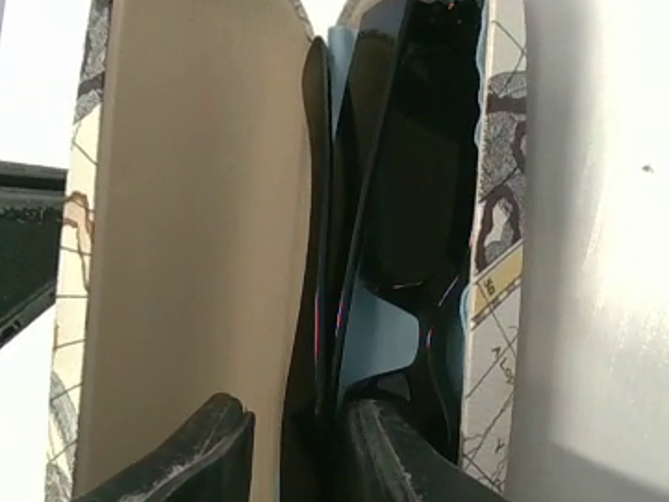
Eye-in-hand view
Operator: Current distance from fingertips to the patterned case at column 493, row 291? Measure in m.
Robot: Close to 0.046 m.
